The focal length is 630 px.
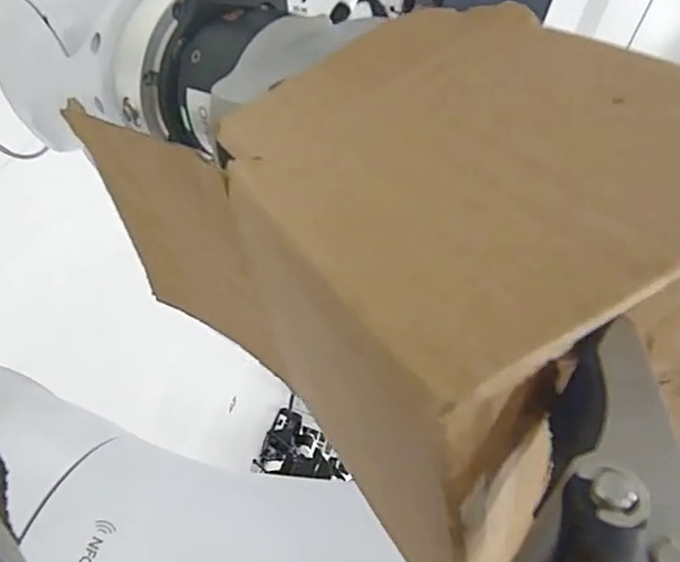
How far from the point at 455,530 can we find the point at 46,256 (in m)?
1.932

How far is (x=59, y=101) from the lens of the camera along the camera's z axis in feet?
0.833

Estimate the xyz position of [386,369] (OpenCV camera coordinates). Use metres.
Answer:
(0.007, 0.013, 0.093)

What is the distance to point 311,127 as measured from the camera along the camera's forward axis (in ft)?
0.445

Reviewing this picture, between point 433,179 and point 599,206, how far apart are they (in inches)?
1.07

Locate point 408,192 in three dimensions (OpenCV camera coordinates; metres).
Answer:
(0.012, -0.015, 0.111)

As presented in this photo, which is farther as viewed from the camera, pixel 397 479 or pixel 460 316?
pixel 397 479

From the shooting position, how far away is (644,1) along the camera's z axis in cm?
741.7

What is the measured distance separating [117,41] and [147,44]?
1.9cm

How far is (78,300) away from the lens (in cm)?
210.9

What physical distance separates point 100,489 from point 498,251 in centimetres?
33.8

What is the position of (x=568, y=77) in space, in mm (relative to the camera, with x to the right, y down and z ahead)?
(43, -39, 124)

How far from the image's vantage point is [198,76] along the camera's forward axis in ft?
0.672

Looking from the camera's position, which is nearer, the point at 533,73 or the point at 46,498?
the point at 533,73

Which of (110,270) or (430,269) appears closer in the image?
(430,269)

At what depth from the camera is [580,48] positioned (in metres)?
0.130

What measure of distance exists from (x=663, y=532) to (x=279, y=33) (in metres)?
0.167

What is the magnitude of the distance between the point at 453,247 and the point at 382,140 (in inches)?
1.37

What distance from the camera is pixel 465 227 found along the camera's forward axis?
102mm

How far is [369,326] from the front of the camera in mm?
92

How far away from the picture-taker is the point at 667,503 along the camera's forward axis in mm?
93

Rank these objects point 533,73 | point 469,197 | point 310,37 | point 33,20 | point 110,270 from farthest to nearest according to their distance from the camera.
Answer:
1. point 110,270
2. point 33,20
3. point 310,37
4. point 533,73
5. point 469,197

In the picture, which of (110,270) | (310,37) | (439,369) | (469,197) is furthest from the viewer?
(110,270)
